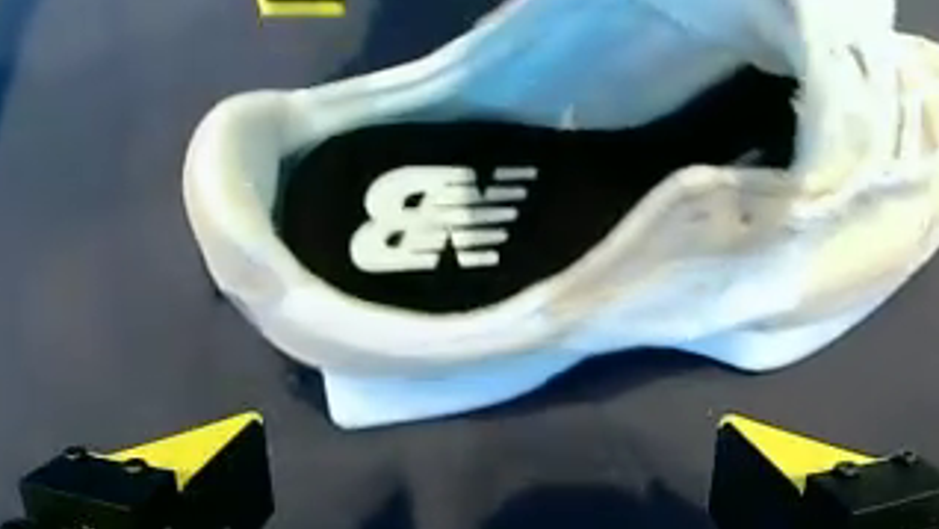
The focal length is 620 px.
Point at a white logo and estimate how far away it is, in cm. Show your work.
Location: (423, 211)
Endpoints: (370, 220), (515, 220)
Span in pixels = 515 - 370 = 145 px
Physical span ~ 4.3 cm
Distance = focal length * physical span / span in pixels = 620 * 4.3 / 145 = 18.4 cm
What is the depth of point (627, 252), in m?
0.127
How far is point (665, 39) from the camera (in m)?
0.170
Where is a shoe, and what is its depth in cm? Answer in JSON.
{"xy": [692, 146], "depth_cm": 19.4}
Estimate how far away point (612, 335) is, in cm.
15.5
